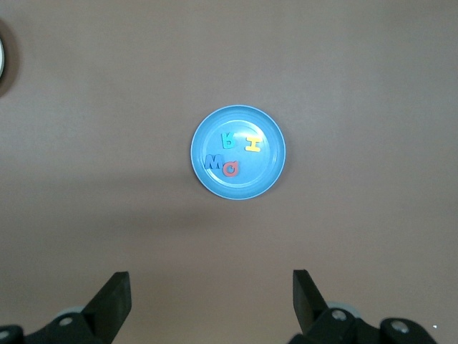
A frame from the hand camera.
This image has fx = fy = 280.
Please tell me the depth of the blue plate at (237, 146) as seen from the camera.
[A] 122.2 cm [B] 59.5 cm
B
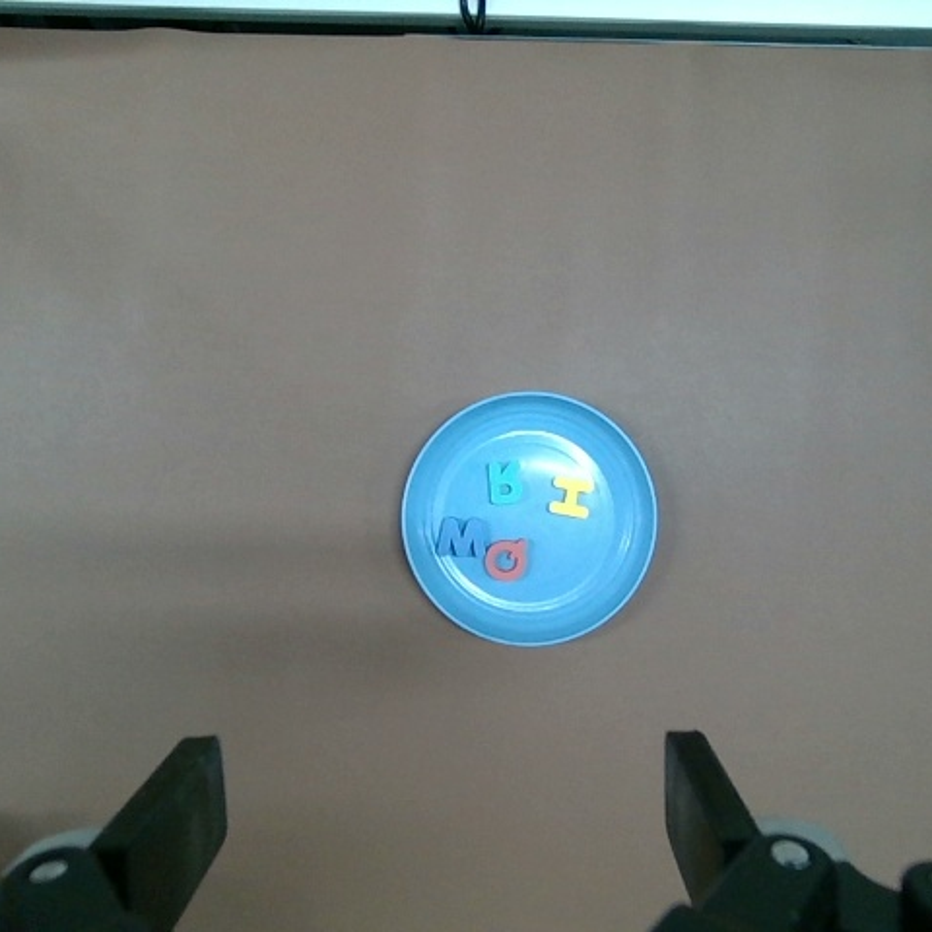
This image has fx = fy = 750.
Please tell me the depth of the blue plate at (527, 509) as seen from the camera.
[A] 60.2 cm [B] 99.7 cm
A
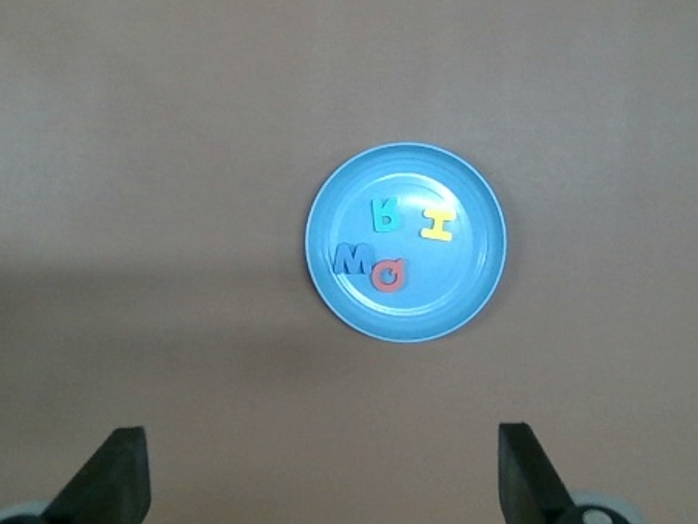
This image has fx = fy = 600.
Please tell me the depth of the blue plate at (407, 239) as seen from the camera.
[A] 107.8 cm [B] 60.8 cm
B
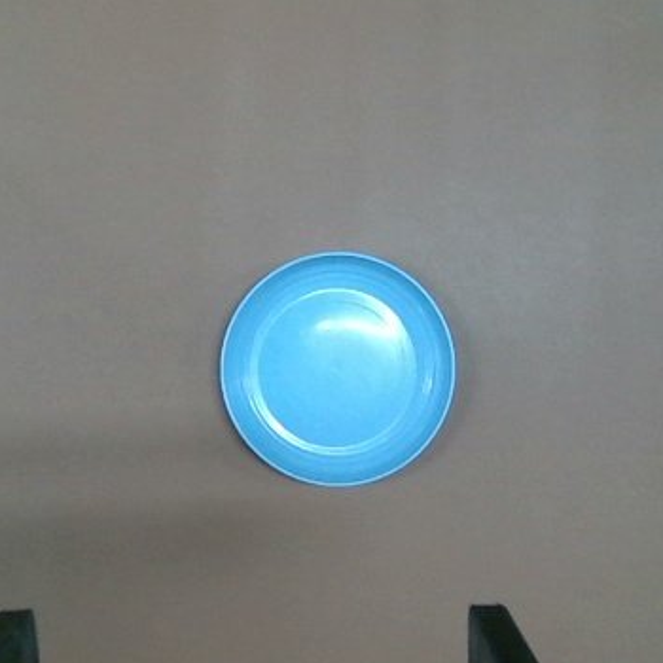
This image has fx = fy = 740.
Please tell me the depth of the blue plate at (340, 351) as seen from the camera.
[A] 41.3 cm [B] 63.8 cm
B
